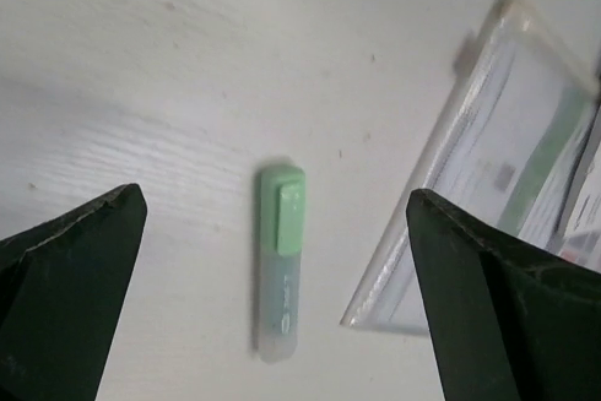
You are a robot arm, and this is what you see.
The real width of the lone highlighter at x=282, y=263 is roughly 22 mm.
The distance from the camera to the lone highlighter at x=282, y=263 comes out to 254 mm.
